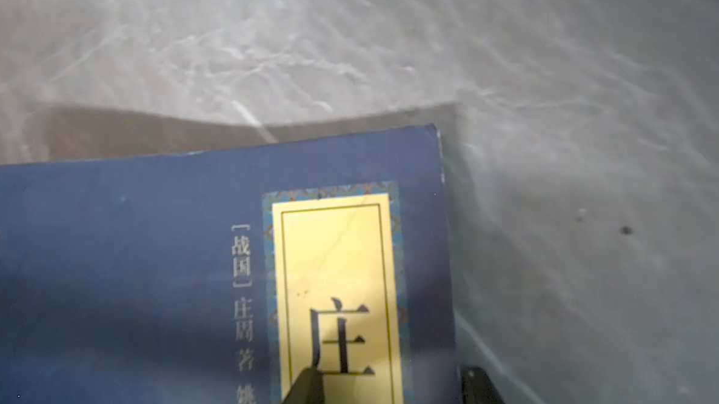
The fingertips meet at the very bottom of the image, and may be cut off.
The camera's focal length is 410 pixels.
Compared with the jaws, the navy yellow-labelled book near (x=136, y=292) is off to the left.
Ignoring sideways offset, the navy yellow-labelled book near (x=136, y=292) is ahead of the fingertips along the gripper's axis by 0.9 inches.
